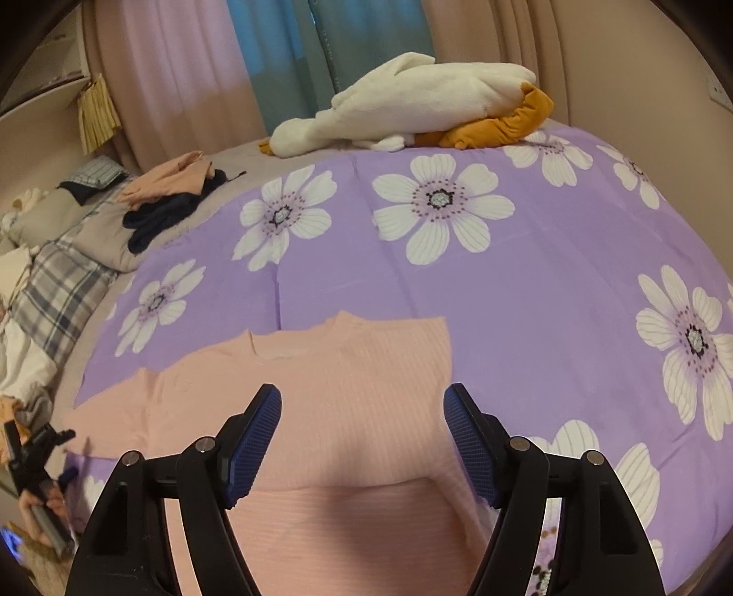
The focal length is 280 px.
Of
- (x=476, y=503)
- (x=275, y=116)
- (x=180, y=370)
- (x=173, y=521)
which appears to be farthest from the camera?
(x=275, y=116)

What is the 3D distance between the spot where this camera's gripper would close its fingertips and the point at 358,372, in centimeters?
14.2

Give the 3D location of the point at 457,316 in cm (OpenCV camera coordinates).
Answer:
(9.9, 0.1, 29.5)

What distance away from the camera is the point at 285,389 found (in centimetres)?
27.4

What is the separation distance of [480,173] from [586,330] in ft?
1.101

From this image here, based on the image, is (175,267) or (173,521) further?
(175,267)

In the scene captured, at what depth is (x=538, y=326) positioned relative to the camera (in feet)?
0.848

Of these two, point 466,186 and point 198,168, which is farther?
point 198,168

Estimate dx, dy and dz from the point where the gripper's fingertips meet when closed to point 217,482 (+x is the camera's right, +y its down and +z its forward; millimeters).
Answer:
(-42, 10, -68)

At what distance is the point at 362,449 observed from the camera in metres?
0.217

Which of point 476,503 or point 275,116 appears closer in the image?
point 476,503

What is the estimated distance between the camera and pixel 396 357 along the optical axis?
0.269 meters

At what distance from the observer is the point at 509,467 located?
66 millimetres

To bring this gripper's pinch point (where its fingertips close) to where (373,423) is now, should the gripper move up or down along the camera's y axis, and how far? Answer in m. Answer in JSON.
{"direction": "down", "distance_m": 0.057}

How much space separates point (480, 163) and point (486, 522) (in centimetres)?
54.1

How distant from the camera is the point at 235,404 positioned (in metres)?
0.273

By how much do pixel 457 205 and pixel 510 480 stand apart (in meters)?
0.420

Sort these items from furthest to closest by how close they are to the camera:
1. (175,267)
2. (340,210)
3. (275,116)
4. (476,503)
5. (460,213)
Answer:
(275,116) → (175,267) → (340,210) → (460,213) → (476,503)

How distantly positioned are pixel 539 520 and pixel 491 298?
28.1 centimetres

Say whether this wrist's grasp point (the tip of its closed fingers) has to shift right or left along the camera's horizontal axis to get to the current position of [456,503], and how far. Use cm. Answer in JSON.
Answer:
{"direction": "right", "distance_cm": 6.4}

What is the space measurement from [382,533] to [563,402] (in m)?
0.188

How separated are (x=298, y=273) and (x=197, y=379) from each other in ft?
0.682

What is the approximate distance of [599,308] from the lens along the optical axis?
9.73 inches

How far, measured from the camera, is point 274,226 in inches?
19.88

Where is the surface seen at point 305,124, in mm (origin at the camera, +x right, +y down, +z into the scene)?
(-173, -551, 674)

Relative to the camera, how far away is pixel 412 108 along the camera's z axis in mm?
453

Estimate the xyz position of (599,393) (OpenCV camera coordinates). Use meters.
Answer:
(0.220, 0.073, 0.192)
